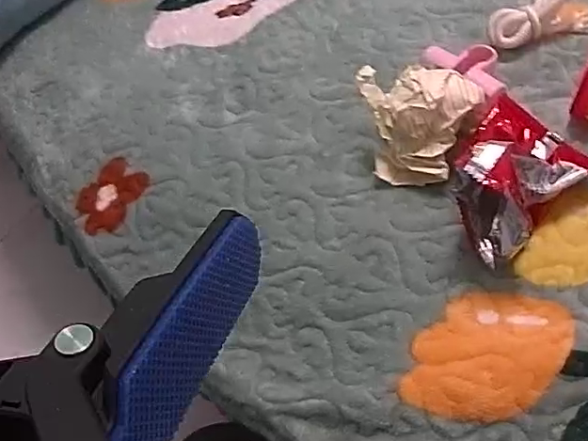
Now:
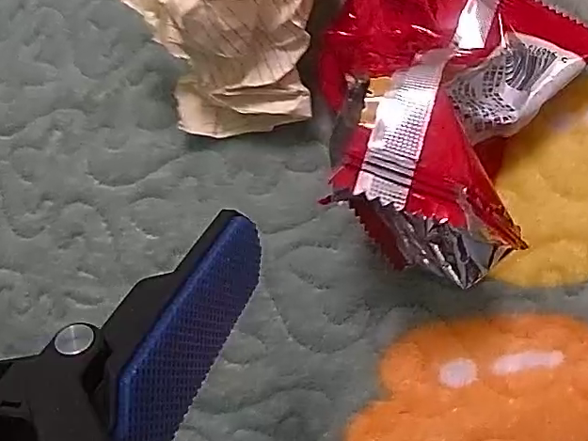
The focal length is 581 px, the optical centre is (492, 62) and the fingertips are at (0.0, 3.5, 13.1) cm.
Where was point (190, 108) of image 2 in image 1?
[382, 166]
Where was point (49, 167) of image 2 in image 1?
[284, 179]
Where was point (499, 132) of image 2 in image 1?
[535, 200]
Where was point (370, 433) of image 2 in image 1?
[427, 338]
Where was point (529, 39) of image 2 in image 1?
[564, 163]
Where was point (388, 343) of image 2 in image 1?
[453, 297]
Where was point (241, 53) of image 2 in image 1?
[421, 137]
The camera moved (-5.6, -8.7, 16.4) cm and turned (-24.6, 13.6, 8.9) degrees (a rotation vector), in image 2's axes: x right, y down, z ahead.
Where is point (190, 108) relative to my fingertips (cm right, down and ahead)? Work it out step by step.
In image 1: (382, 166)
Lens distortion: large, but it has little effect on this depth
Corrected for the turn = (382, 166) rotated by (24.6, -13.6, -8.9) degrees = (225, -60)
Shift in y = -60 - 108 = -168 px
Pixels from centre = -60 - 62 = -122 px
Depth = (focal length * move down - pixels from centre * move ahead) / shift = (581 * (-8.7) - (-122) * 16.4) / (-168) = (-5054.7 - (-2000.8)) / (-168) = -3053.9 / (-168) = 18.2 cm
Right of the camera: about -10.5 cm
Down from the camera: about 1.6 cm
Offset = (right, down, depth) - fingertips = (-10.5, 1.6, 18.2) - (0.0, 3.5, 13.1) = (-10.5, -1.9, 5.1) cm
Between the fingers? no
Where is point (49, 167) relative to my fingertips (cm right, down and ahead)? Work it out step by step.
In image 1: (284, 179)
Lens distortion: large, but it has little effect on this depth
Corrected for the turn = (284, 179) rotated by (24.6, -13.6, -8.9) degrees = (115, -29)
Shift in y = -29 - 167 = -196 px
Pixels from centre = -29 - 62 = -91 px
Depth = (focal length * move down - pixels from centre * move ahead) / shift = (581 * (-8.7) - (-91) * 16.4) / (-196) = (-5054.7 - (-1492.4)) / (-196) = -3562.3 / (-196) = 18.2 cm
Right of the camera: about -18.0 cm
Down from the camera: about 4.3 cm
Offset = (right, down, depth) - fingertips = (-18.0, 4.3, 18.2) - (0.0, 3.5, 13.1) = (-18.0, 0.8, 5.1) cm
Between the fingers? no
